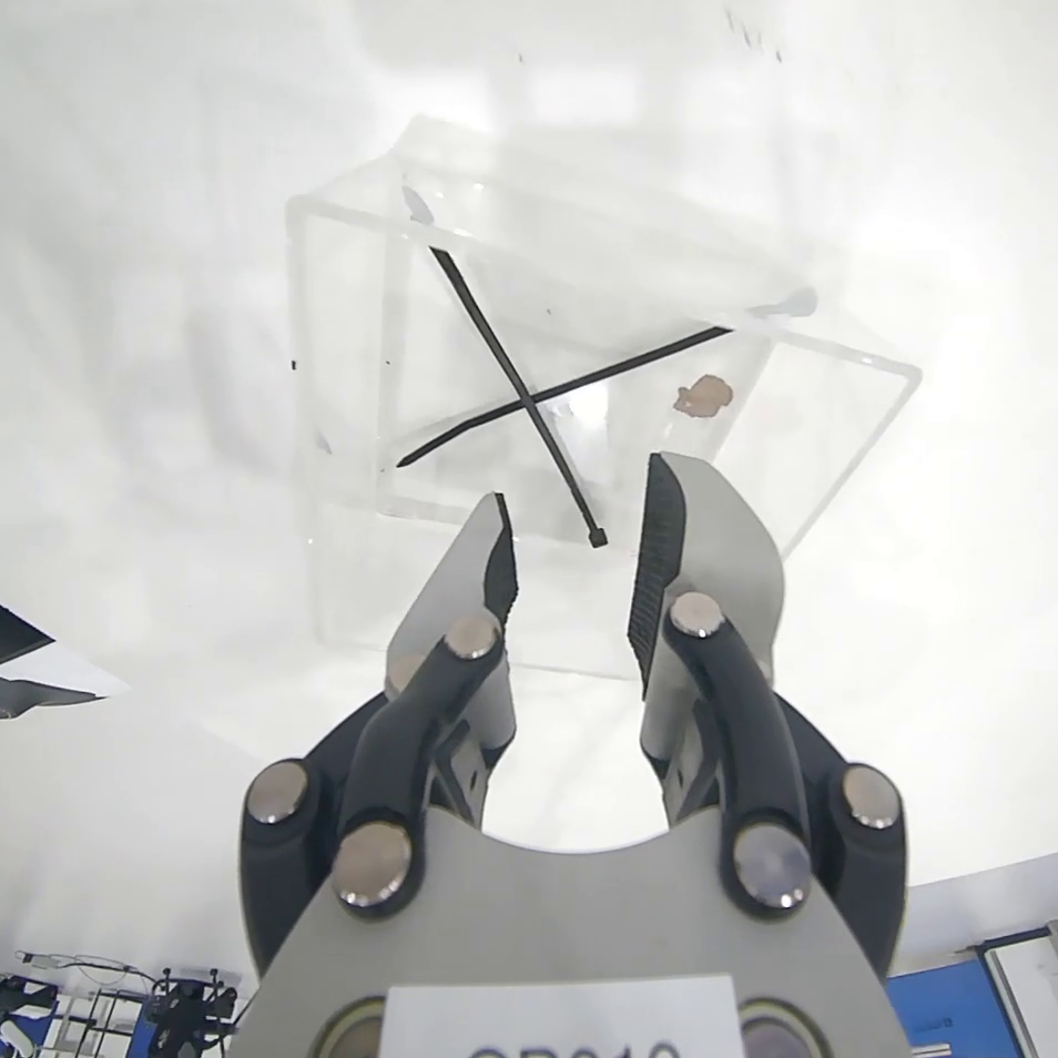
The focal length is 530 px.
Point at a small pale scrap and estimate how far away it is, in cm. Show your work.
Pixel: (708, 395)
Endpoints: (677, 411), (729, 386)
Apparent size = √((729 − 677)² + (411 − 386)²) = 58 px
Real size ≈ 1.5 cm
Depth = focal length × real size / apparent size = 530 × 1.5 / 58 = 13.7 cm
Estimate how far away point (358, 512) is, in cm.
15.8
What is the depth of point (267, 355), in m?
0.125
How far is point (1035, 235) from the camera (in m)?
0.111
